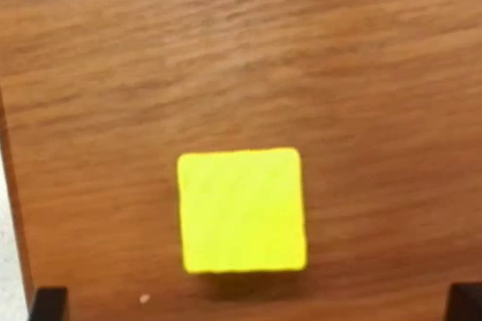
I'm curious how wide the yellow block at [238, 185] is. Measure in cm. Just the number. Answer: 3.0
